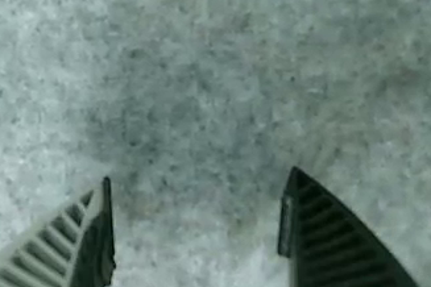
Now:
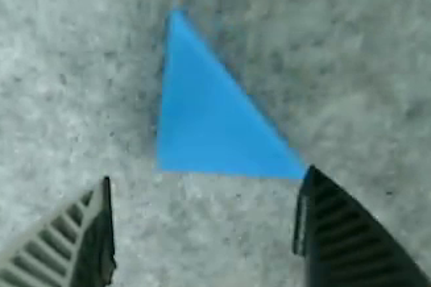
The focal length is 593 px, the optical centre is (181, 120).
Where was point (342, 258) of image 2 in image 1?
on the gripper
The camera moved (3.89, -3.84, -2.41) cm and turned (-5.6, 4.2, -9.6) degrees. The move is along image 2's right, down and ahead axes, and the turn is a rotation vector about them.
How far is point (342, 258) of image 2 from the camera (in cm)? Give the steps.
Same point in image 1: it moves with the camera, so can't triangulate
Estimated depth ≈ 9.6 cm
